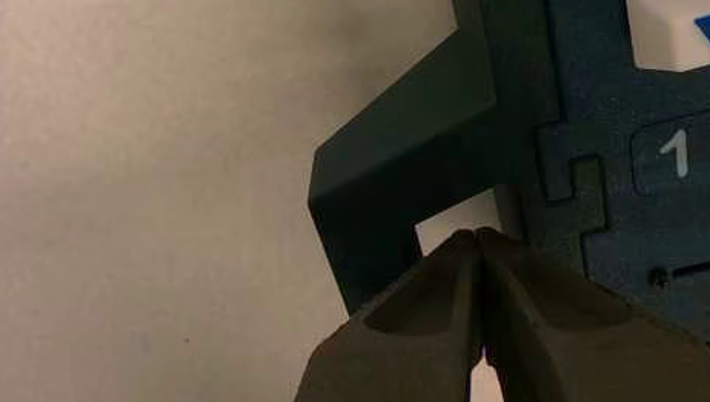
What distance is the point at (560, 57) from the camera at? -> Its depth is about 0.101 metres.
the point at (122, 319) further than 0.1 metres from cam
True or false? -> True
I'm trying to figure out how much farther back the point at (188, 367) is than the point at (194, 89). Any idea? -> Just about 0.061 metres.
What is the depth value of the point at (440, 97)? -> Close to 0.115 metres.
how far apart the point at (560, 57) and the point at (188, 367) -> ~0.203 metres
